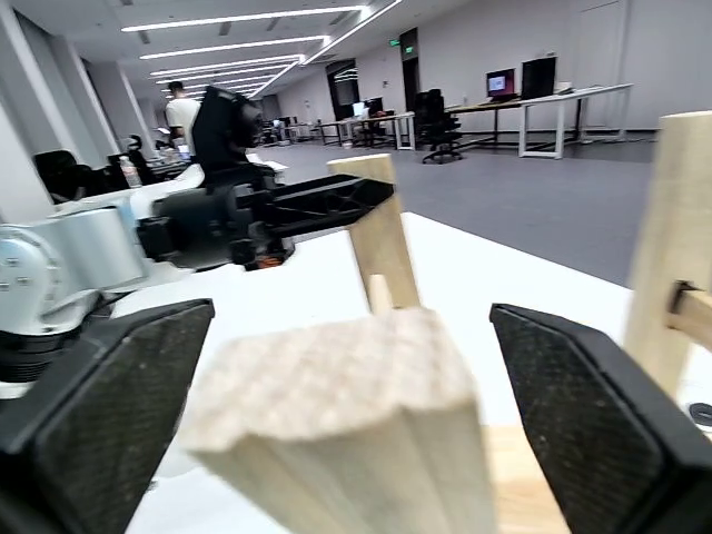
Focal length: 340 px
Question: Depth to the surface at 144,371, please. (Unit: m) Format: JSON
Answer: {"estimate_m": 0.072}

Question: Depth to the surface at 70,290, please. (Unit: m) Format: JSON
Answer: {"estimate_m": 0.209}

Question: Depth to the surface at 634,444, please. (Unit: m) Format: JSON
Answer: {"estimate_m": 0.050}

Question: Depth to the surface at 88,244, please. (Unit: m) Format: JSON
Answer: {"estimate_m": 0.200}

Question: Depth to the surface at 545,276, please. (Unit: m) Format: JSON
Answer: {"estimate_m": 0.495}

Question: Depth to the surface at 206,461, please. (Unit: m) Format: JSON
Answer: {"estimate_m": 0.078}

